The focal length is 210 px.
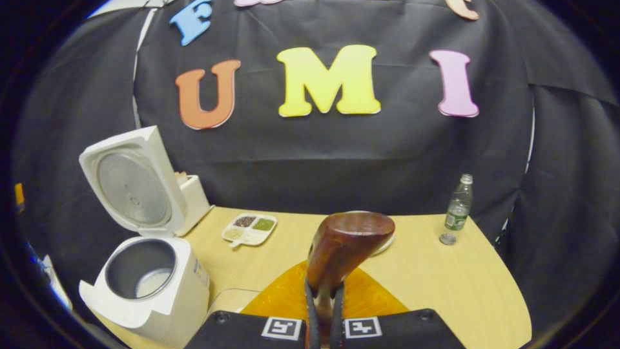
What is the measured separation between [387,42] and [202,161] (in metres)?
0.92

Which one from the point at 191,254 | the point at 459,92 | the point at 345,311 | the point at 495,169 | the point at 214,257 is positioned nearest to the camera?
the point at 345,311

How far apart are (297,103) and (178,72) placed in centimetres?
60.7

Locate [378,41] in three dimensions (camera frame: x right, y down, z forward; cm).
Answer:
(24.2, -56.3, 57.8)

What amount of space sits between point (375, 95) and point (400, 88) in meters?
0.10

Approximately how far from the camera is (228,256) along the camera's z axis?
0.51m

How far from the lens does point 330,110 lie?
691mm

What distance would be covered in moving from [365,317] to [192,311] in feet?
1.18

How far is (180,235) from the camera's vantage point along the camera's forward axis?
1.942 feet

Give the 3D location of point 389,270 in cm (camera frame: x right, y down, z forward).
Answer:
(19.0, 26.2, 41.8)

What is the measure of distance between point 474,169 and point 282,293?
0.88 meters

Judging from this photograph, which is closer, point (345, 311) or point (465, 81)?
point (345, 311)

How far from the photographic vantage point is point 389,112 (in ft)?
2.14

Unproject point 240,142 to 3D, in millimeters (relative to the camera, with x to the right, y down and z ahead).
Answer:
(-272, -143, 765)

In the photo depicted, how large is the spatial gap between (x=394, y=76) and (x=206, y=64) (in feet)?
2.48

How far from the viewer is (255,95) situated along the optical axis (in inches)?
27.84

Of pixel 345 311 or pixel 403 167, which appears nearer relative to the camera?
pixel 345 311

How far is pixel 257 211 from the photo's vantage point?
0.84 metres

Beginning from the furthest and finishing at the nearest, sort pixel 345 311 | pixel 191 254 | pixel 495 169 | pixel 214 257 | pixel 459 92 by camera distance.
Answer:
pixel 495 169
pixel 459 92
pixel 214 257
pixel 191 254
pixel 345 311

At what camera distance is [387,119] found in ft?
2.17

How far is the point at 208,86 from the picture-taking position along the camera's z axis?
0.70 metres

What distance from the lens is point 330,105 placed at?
2.254 ft

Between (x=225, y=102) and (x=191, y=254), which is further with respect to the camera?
(x=225, y=102)
